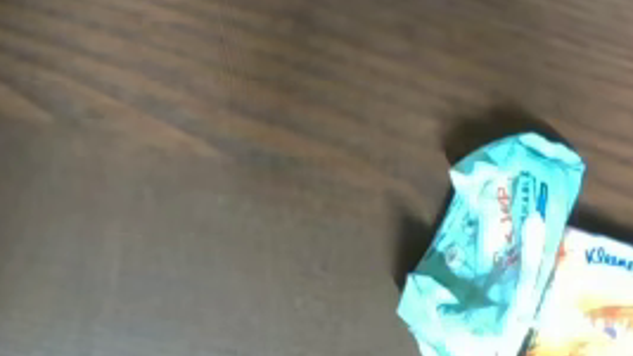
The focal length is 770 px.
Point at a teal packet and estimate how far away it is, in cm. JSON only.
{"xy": [477, 283], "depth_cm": 31.9}
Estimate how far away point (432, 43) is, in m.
0.37
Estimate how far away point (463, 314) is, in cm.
31.3
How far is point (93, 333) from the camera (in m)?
0.33
